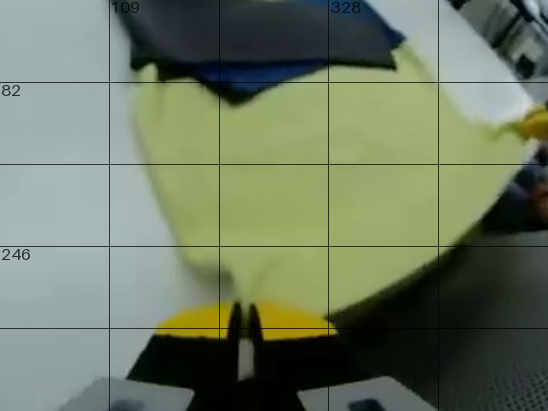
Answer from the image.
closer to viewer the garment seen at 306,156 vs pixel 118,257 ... Pixel 118,257
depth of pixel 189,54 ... 23.2 cm
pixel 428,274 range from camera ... 22.9 cm
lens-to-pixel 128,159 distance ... 19.5 cm
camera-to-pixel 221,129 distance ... 22.8 cm
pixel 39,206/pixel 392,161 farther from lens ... Pixel 392,161
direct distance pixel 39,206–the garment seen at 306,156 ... 18.7 cm
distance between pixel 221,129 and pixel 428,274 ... 19.0 cm
